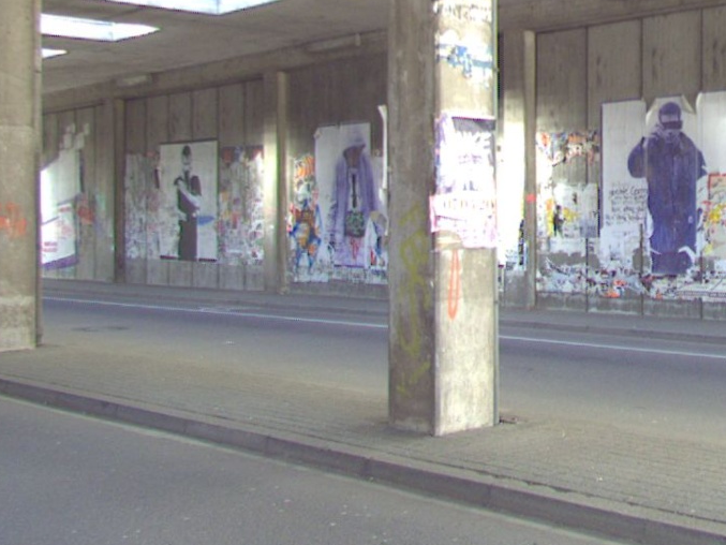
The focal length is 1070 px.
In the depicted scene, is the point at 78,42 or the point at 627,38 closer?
the point at 627,38

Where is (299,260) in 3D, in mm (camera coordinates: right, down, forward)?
(-1221, -271, 22703)

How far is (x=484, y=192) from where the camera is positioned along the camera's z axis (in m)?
6.86

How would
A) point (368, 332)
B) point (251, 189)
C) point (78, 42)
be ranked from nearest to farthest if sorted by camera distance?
point (368, 332) → point (78, 42) → point (251, 189)

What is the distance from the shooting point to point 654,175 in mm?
15409

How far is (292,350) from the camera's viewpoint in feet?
44.3

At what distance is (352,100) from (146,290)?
8.94 meters

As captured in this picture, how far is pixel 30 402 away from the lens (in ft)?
32.1

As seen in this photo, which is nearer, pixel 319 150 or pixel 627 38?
pixel 627 38

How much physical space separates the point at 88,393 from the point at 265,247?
13708 millimetres

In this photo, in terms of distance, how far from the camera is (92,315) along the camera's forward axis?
20.6 metres

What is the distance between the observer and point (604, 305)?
53.4 ft

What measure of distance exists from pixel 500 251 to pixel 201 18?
1292cm

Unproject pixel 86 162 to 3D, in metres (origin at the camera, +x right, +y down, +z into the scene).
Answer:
(-7.05, -2.87, 30.11)

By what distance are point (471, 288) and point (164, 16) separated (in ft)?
43.2

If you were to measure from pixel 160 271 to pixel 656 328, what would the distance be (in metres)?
15.5

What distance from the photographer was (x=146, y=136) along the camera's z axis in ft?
90.5

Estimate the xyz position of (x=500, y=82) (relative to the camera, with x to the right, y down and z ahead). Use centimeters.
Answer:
(90, -122, 701)

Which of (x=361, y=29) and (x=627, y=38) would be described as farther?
(x=361, y=29)

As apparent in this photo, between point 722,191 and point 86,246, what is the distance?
19694 mm

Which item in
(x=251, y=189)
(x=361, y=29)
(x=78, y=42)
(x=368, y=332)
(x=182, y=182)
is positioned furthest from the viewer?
(x=182, y=182)

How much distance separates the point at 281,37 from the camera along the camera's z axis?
20519mm

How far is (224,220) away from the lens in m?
24.9
